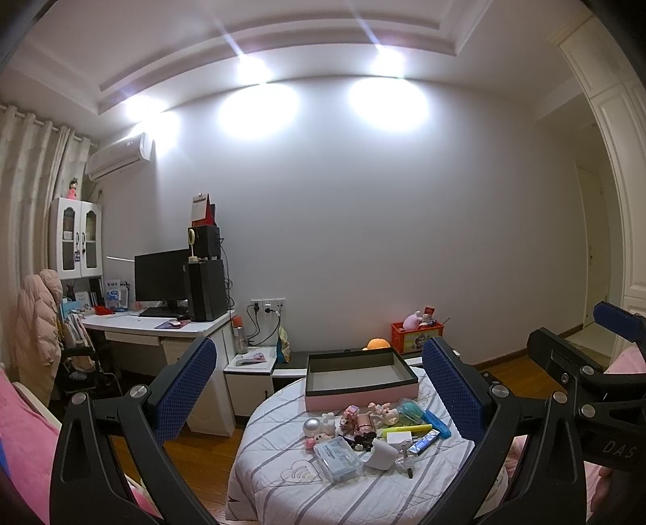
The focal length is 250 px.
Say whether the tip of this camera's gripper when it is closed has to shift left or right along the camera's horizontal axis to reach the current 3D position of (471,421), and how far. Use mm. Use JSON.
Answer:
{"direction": "right", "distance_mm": 58}

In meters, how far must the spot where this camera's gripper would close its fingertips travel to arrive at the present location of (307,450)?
0.402

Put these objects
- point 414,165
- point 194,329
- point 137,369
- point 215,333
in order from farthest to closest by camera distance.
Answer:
1. point 137,369
2. point 414,165
3. point 215,333
4. point 194,329

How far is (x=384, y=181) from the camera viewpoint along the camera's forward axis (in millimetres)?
1674

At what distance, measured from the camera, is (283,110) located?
65.82 inches

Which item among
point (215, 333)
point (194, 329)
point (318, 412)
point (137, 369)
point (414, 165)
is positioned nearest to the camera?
point (318, 412)

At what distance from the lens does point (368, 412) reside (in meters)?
0.486

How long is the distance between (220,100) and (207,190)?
84.7cm

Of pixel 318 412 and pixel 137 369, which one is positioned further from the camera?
pixel 137 369

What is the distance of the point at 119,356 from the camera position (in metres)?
1.805

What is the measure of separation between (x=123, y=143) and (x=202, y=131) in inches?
32.57

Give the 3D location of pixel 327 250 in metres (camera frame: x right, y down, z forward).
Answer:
(0.072, -0.107, 1.693)

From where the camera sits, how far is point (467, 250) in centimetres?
167.7

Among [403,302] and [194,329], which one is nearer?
[194,329]

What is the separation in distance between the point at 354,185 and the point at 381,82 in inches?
41.11

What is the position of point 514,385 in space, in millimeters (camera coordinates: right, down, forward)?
(1519, 922, 1287)

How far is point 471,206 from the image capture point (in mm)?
1666

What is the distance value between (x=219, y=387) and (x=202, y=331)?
0.363 m

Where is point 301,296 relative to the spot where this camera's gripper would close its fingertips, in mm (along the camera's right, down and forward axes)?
(-105, 173, 1575)

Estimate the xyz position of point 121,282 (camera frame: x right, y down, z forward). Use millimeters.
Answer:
(-1767, 146, 1739)

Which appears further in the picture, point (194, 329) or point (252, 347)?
point (252, 347)

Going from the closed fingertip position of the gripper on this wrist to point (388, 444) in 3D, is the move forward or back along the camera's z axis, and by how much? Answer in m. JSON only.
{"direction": "forward", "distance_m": 0.217}

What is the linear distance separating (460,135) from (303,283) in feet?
5.930

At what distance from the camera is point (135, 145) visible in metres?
1.547

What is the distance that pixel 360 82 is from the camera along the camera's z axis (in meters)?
1.649

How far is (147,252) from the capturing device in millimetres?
1738

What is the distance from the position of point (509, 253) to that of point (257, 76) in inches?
101.86
